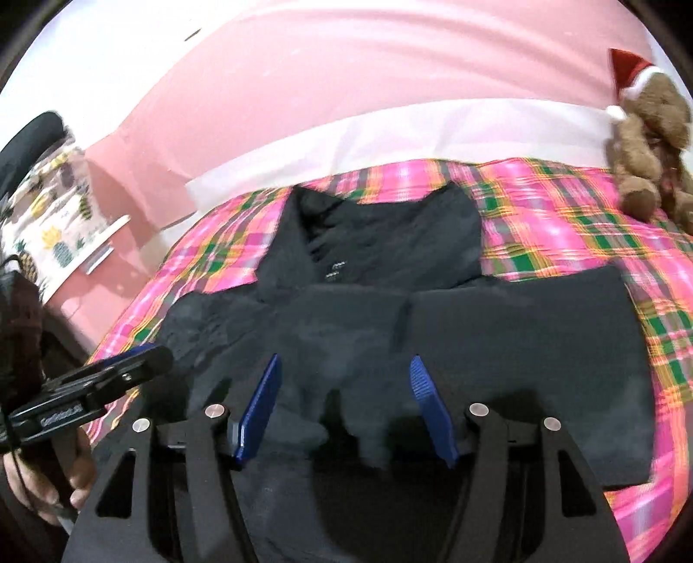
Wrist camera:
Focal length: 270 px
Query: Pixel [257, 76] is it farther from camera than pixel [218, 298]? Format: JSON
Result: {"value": true}
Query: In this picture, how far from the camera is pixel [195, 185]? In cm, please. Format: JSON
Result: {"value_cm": 83.4}
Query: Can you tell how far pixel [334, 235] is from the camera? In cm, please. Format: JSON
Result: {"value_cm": 33.8}
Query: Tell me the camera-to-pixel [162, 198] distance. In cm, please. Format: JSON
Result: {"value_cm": 91.4}
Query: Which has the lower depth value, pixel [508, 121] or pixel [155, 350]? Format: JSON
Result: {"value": "pixel [155, 350]"}
